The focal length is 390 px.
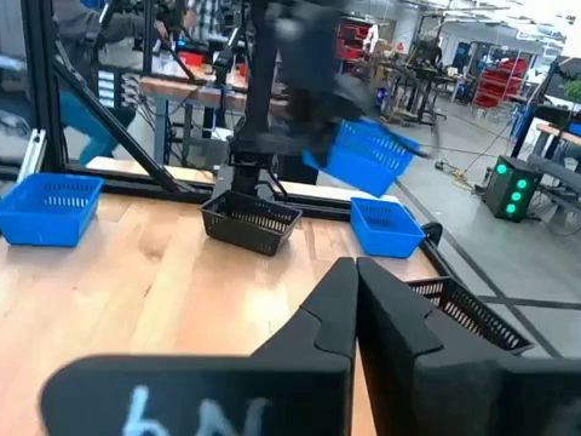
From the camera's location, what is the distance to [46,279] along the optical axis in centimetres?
51.6

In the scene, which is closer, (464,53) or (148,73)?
(148,73)

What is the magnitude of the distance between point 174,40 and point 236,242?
5.960 feet

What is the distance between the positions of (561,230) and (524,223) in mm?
368

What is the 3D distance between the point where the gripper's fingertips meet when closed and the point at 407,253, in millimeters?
646

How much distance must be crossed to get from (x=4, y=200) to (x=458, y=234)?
10.013 ft

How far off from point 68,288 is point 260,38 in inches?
18.72

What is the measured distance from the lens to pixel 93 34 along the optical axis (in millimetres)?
1884

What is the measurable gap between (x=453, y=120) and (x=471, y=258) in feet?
11.490

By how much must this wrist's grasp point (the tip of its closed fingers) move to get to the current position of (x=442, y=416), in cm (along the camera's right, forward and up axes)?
(0.2, -6.2, -0.6)

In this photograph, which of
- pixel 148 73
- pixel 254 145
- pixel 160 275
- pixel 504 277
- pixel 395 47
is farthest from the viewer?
pixel 395 47

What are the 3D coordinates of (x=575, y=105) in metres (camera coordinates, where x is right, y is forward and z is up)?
(2.809, 3.657, 1.104)

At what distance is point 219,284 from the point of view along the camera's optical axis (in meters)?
0.569

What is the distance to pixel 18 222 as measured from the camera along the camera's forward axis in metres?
0.551

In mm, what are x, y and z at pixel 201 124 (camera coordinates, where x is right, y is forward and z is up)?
(-754, 3366, 802)

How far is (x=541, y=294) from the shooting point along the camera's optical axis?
2.432 metres

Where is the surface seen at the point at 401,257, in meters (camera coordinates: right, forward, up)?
(0.209, 0.725, -0.074)

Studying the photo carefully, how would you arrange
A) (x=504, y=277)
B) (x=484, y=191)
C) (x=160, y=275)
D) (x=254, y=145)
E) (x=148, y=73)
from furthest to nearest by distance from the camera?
(x=484, y=191)
(x=504, y=277)
(x=148, y=73)
(x=254, y=145)
(x=160, y=275)

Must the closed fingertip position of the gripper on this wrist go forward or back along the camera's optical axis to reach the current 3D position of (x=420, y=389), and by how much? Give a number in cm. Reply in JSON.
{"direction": "back", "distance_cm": 5.5}

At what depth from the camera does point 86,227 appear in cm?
62.9

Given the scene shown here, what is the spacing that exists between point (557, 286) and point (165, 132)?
2.700 metres

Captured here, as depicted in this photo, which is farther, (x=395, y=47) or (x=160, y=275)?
(x=395, y=47)

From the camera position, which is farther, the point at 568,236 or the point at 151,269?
the point at 568,236

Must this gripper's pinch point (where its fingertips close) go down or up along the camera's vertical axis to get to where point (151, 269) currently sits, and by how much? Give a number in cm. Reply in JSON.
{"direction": "down", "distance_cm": 5.6}

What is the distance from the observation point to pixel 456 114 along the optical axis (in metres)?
5.571

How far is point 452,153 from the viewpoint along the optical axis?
5.098 meters

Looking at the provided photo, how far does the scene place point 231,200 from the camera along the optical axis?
749 mm
